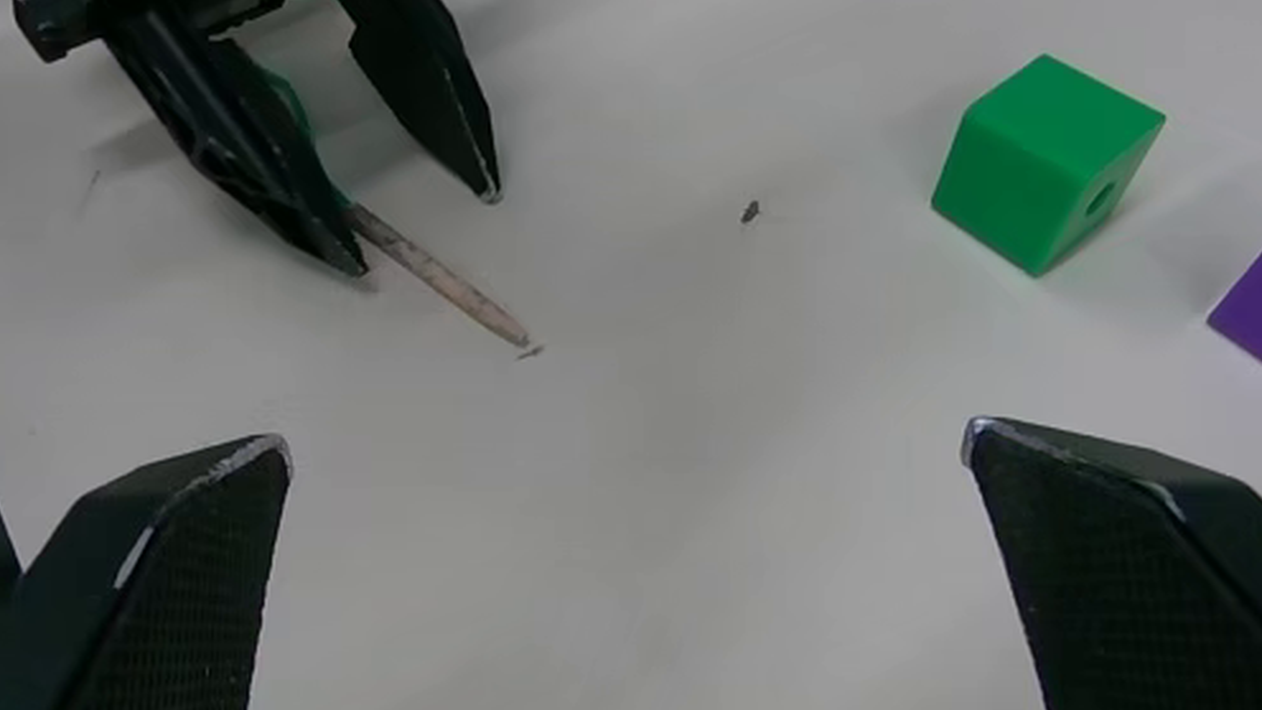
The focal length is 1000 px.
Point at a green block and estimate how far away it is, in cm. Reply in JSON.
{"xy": [1044, 164], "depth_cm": 19.1}
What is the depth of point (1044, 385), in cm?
19.3
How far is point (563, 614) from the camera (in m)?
0.168
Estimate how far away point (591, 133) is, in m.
0.238
